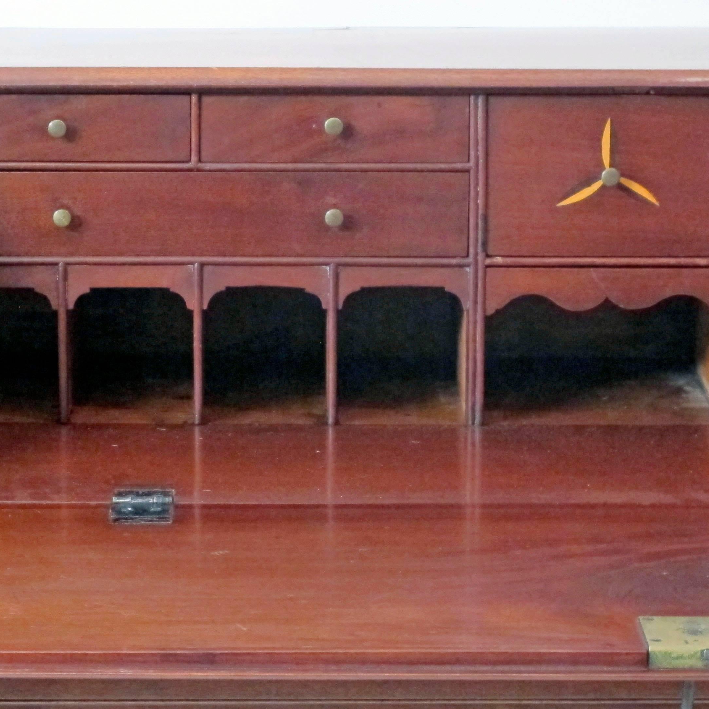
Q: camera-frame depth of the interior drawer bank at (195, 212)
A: 153 cm
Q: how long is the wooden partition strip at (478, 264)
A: 23 cm
